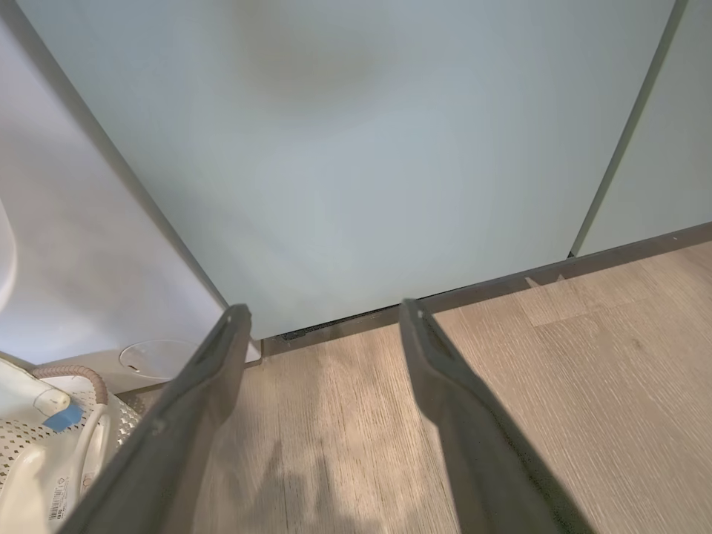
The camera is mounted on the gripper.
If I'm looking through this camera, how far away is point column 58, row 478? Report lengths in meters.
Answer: 0.453 meters.
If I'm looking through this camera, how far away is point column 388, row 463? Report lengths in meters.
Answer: 0.443 meters.
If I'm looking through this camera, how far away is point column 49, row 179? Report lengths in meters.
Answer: 0.244 meters.
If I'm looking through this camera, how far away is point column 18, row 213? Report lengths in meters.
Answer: 0.257 meters.
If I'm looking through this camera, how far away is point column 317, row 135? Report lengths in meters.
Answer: 0.273 meters.
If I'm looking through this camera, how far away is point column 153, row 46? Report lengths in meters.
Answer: 0.202 meters.
